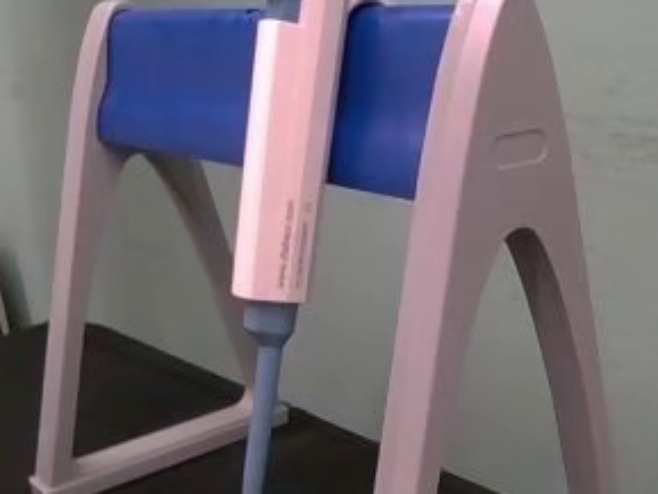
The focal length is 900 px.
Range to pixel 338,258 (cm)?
98.0 cm.

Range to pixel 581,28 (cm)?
70.5 cm.

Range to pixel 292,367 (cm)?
108.7 cm.

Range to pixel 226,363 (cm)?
124.2 cm.

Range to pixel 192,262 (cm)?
124.7 cm.

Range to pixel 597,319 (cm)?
74.8 cm.

